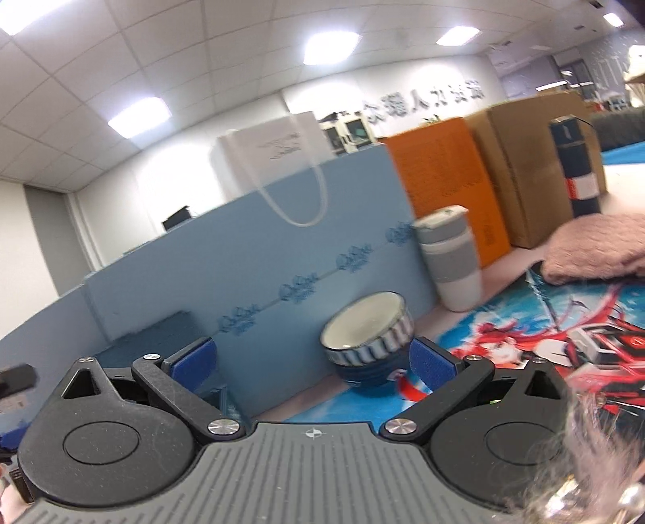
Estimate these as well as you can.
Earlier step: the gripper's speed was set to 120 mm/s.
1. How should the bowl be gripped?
Gently by the rim, keeping it level.
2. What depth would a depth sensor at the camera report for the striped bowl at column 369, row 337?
approximately 0.311 m
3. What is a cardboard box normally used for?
It is used for storing or shipping things.
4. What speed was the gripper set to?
120 mm/s
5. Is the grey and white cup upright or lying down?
The cup is standing upright.
